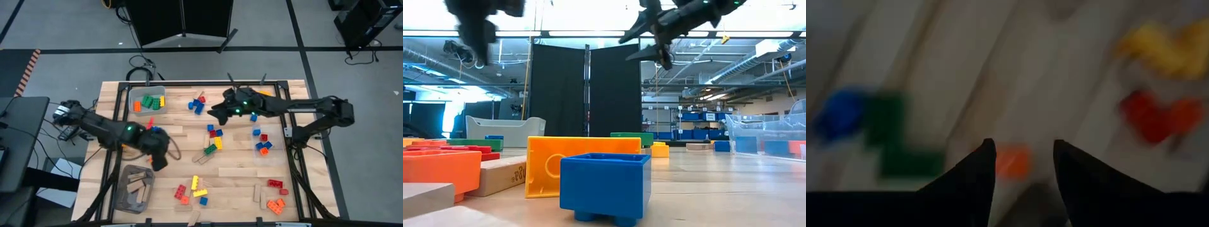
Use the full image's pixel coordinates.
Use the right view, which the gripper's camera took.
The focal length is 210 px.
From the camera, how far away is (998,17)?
23.8 centimetres

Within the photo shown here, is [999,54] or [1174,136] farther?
[1174,136]

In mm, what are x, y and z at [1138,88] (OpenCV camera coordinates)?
(164, -31, 259)

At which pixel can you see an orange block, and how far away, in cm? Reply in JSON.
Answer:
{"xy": [1013, 160], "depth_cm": 23.5}

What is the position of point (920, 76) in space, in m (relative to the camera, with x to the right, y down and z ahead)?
(-0.100, -0.042, 0.238)

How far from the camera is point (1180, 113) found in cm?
24.3

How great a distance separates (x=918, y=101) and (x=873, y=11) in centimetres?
10.9

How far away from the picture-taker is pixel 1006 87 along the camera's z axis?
24.7 centimetres

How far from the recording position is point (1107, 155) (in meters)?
0.265

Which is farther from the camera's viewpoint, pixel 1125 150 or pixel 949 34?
pixel 1125 150

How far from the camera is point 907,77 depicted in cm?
23.7

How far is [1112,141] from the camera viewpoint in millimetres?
263

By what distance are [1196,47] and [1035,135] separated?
205 millimetres

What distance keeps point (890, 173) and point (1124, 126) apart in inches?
11.08

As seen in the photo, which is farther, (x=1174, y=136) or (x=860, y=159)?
(x=1174, y=136)

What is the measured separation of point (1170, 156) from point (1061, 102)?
0.548 ft

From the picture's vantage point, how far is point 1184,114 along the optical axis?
0.242 meters

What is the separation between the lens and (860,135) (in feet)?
0.753
